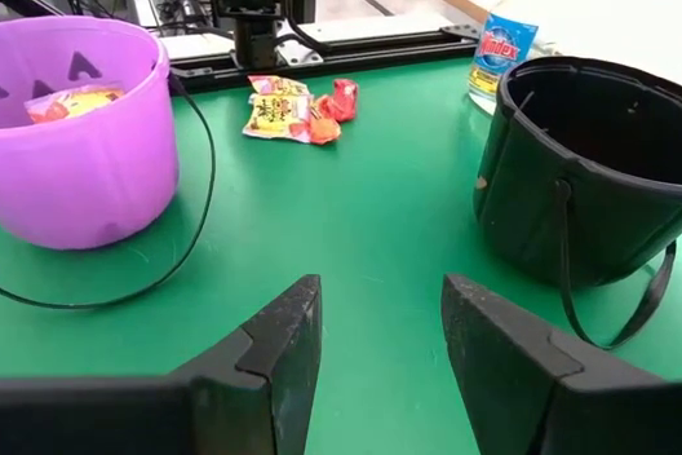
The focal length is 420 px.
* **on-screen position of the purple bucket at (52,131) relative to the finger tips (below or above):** above
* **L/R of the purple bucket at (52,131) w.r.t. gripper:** left
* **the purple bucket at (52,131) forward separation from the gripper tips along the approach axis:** 0.15 meters
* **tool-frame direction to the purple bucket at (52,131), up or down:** up
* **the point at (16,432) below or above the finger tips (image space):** below
